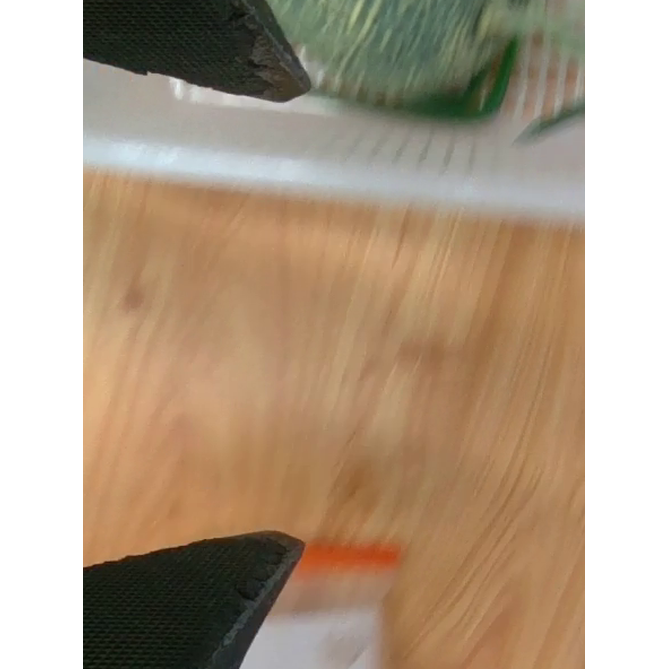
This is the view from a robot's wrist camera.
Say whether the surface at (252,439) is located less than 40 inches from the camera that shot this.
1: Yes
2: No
1
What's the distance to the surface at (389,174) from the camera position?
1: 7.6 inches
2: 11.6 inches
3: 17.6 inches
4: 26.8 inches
2
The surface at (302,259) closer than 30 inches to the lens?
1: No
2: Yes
2
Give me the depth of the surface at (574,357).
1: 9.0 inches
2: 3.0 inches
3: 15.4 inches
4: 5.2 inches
3
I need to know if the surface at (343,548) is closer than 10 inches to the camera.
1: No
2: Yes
1
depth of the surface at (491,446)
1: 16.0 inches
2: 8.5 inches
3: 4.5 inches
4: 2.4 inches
1
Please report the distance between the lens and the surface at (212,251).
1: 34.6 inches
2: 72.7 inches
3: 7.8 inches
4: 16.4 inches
4
